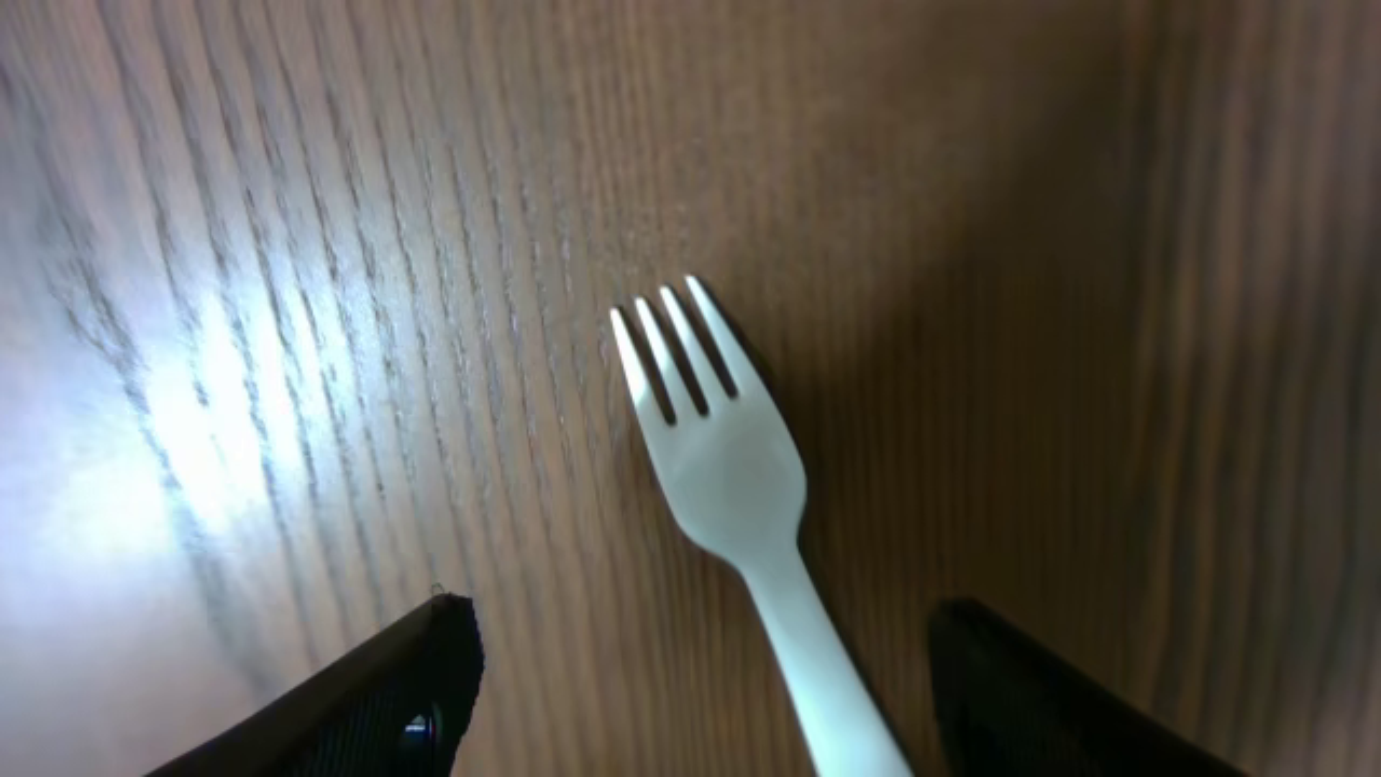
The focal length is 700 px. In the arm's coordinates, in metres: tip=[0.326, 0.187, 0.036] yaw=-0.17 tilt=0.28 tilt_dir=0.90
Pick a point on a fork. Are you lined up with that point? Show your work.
Fork: at (726, 460)
Spot straight below the gripper: (657, 506)
Gap right in the image ≈ 0.012 m
Gap up in the image ≈ 0.010 m
Image right, in the arm's axes = (cos(yaw), sin(yaw)) = (cos(-0.17), sin(-0.17)) = (0.986, -0.169)
Image up, in the arm's axes = (-sin(yaw), cos(yaw)) = (0.169, 0.986)
Move = gap right × image right + gap up × image up = 0.012 × (0.986, -0.169) + 0.010 × (0.169, 0.986) = (0.014, 0.008) m
Goal = tip + move = (0.326, 0.187) + (0.014, 0.008) = (0.340, 0.195) m
Length of the move = √(0.014² + 0.008²) = 0.016 m
Lined up (within 0.02 m)? 0.016 < 0.02, so yes
